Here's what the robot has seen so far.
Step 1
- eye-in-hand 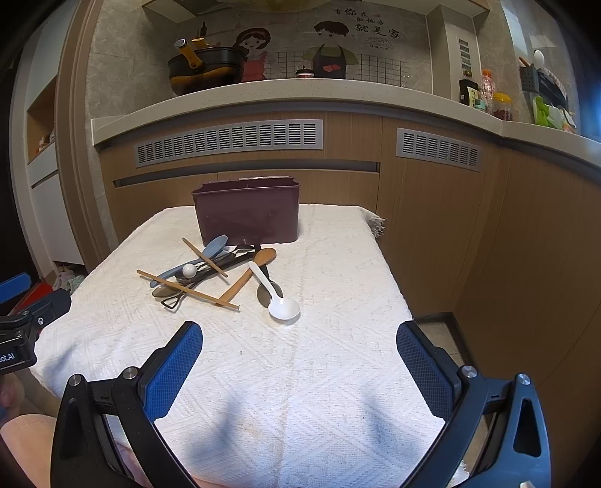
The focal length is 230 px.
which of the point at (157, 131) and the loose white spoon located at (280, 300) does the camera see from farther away the point at (157, 131)
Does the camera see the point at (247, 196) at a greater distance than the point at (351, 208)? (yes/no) no
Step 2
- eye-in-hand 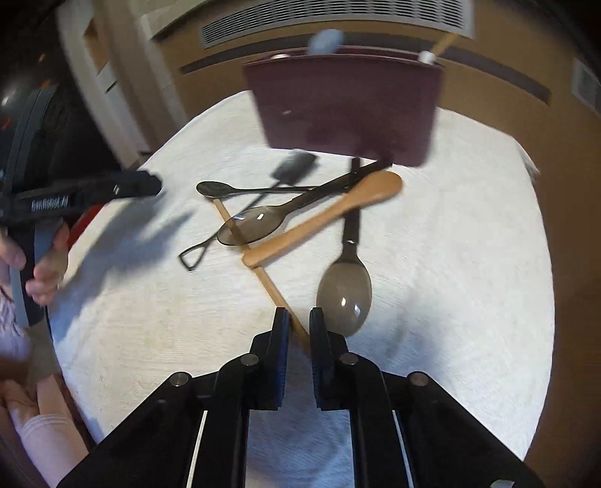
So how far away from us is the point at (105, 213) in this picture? approximately 24.9 cm
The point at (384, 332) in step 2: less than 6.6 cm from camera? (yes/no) no
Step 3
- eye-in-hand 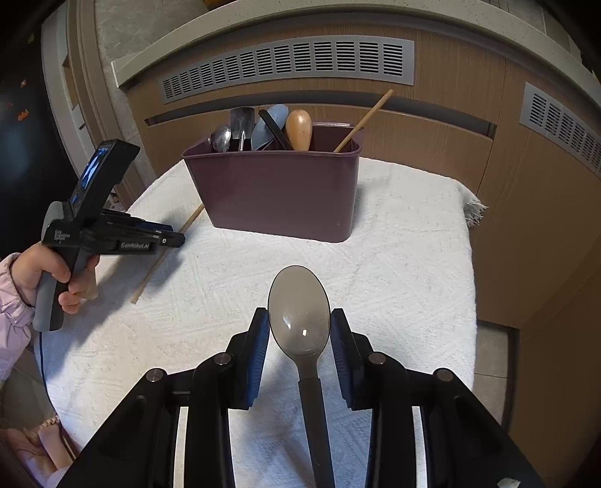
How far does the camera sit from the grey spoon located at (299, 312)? approximately 13.7 cm
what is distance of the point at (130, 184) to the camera approximately 60.2 cm
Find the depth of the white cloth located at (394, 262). approximately 22.2 cm
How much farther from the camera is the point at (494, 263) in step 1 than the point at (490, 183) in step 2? 37.6 cm
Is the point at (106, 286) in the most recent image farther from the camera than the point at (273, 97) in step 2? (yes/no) yes
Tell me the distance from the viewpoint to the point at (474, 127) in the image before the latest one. approximately 23.5 cm
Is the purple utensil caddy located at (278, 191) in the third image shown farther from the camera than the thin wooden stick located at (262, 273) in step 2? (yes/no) yes
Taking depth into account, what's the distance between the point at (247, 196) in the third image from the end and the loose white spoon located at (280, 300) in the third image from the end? approximately 18.8 cm
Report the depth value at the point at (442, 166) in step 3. approximately 32.8 cm
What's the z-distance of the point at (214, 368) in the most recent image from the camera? approximately 7.3 cm
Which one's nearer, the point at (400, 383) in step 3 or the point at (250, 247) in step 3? the point at (400, 383) in step 3
